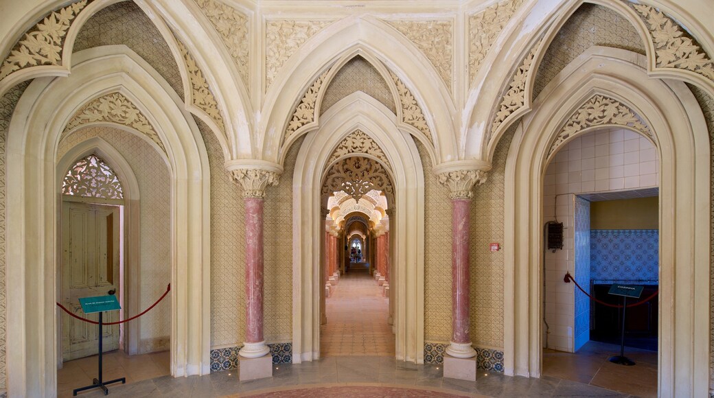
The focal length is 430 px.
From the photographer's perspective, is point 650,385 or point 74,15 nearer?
point 74,15

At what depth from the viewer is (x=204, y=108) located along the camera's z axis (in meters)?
5.59

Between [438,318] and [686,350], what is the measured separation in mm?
2937

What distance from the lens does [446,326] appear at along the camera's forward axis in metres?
6.39

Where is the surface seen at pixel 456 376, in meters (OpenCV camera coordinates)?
(1.35, 2.40, 5.82)

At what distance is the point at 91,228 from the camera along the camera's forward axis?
7.16 m

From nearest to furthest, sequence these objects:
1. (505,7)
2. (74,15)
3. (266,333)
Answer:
(74,15), (505,7), (266,333)

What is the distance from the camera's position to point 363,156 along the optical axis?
6.82 metres

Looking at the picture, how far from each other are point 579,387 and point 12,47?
7.17 metres

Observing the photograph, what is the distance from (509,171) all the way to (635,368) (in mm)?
3426

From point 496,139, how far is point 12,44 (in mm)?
5296

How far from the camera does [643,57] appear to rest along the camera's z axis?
199 inches

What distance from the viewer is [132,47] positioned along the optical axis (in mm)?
5398

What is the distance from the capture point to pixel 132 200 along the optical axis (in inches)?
285

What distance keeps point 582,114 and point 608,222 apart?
3812mm

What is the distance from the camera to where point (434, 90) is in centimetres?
587

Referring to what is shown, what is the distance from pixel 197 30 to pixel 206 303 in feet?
11.7

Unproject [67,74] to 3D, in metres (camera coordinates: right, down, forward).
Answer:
(-2.74, -1.18, 4.07)

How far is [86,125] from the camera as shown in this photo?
16.9 ft

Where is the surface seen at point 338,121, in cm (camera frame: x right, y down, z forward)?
(-28, -119, 664)

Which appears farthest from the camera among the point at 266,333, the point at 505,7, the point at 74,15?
the point at 266,333

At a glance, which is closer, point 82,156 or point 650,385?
point 650,385
